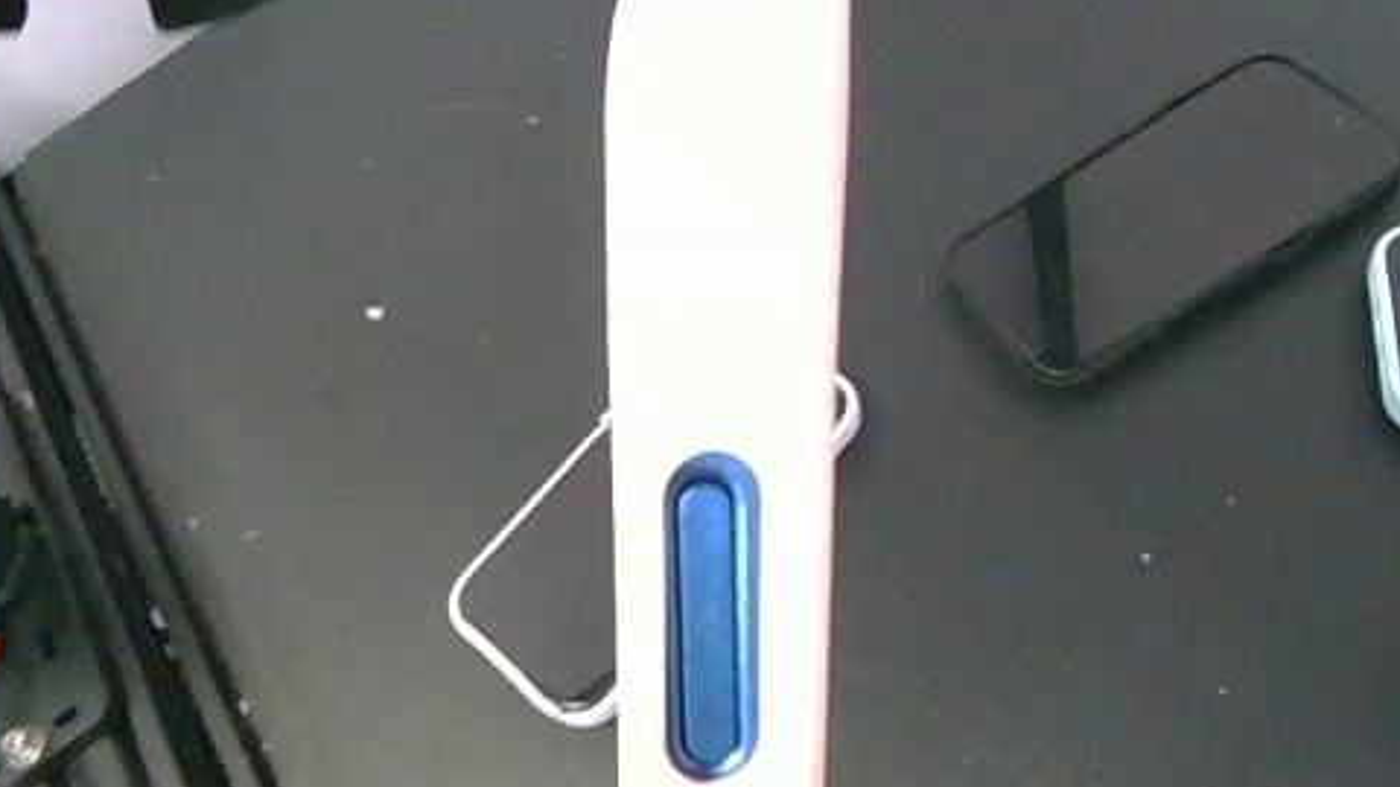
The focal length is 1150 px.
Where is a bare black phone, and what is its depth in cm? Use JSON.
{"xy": [1173, 217], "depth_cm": 39.2}
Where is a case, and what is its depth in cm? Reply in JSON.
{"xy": [535, 695], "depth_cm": 37.4}
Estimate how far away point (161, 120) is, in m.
0.586
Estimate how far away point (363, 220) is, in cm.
51.4
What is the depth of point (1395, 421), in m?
0.350
